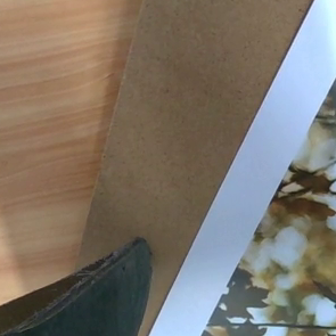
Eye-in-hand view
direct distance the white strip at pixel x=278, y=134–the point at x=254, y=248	3.7 centimetres
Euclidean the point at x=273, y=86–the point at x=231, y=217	4.1 centimetres
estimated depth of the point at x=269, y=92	13.8 centimetres
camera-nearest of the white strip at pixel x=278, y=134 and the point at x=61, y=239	The white strip at pixel x=278, y=134
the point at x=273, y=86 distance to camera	13.8 centimetres
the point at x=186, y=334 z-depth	16.1 centimetres
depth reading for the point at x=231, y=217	15.0 centimetres
